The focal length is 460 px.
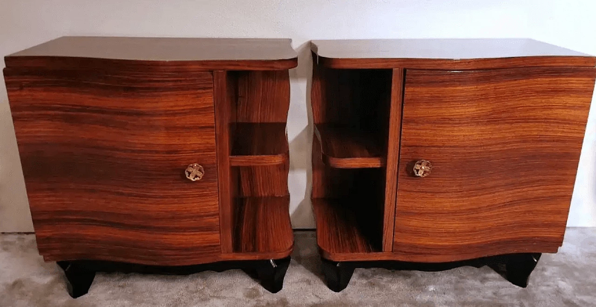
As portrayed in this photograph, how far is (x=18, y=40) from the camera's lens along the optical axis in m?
1.17

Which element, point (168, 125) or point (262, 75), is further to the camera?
point (262, 75)

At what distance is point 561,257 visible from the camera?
1.20 m

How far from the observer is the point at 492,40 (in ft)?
3.77

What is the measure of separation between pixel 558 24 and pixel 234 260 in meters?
1.01

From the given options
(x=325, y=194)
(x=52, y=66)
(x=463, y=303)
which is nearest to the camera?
(x=52, y=66)

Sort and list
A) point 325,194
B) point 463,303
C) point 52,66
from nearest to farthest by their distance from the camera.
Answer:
point 52,66 → point 463,303 → point 325,194

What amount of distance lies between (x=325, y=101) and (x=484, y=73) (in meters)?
0.44

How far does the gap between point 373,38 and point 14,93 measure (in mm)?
813

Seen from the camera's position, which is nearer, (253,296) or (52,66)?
(52,66)

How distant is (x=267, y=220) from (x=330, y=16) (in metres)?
0.53

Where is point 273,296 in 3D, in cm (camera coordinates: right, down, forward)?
(-6, 32, 105)

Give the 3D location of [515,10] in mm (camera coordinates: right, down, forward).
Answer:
(557, -365, 1188)

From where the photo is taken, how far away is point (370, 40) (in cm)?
115

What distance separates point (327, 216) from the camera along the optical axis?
118 cm

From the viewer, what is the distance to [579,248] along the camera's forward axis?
1251 millimetres

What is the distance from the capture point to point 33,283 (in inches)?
42.9

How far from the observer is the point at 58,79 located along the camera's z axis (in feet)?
2.82

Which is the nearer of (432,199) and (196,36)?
(432,199)

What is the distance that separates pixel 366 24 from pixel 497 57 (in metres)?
0.39

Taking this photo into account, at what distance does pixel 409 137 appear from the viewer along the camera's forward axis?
923 mm

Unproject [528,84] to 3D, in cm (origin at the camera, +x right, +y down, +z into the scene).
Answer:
(45, -13, 90)

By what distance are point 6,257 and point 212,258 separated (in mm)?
598
